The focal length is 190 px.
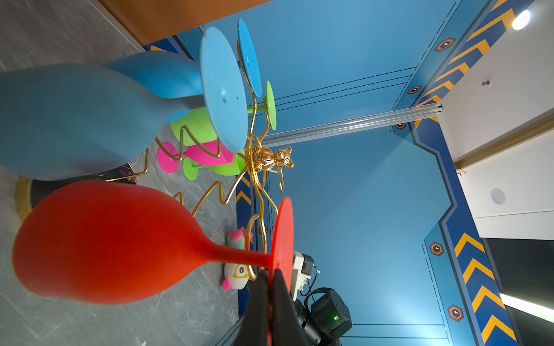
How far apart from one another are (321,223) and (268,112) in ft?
2.198

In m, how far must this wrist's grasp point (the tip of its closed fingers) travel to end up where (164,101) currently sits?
0.143

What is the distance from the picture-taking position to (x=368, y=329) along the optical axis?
722 mm

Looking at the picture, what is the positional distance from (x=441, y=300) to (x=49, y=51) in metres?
1.188

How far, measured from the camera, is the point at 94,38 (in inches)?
13.99

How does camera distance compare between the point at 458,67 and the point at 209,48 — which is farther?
the point at 458,67

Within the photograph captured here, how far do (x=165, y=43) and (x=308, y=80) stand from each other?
432 millimetres

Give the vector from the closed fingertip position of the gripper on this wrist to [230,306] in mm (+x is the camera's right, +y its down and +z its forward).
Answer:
(-153, 424, 627)

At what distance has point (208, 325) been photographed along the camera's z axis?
1.907ft

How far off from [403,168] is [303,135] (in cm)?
45.8

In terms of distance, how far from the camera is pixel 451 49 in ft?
1.918

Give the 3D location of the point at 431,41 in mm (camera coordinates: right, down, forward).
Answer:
(457, -343, 552)

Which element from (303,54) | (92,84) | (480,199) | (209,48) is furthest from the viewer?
(480,199)

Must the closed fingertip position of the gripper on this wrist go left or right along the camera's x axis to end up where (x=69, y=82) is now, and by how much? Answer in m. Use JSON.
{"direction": "left", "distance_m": 0.145}

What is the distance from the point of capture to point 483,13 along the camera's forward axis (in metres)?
0.488

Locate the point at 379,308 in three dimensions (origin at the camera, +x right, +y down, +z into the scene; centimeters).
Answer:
(40.9, 48.8, 73.1)

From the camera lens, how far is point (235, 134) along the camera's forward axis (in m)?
0.143

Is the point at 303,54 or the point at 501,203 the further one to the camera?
the point at 501,203

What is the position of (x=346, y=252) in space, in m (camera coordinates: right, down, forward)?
(0.313, 0.321, 0.807)

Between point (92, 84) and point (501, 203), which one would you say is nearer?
point (92, 84)

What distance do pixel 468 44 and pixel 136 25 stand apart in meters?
0.902

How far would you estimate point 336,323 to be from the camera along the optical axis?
412 mm

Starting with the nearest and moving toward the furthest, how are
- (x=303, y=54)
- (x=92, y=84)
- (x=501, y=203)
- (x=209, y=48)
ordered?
1. (x=209, y=48)
2. (x=92, y=84)
3. (x=303, y=54)
4. (x=501, y=203)

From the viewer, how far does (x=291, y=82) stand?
2.182ft

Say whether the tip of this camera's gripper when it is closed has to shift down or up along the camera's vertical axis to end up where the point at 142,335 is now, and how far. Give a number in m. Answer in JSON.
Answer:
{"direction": "down", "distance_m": 0.249}

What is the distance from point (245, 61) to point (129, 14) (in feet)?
1.333

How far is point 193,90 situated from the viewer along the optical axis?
230mm
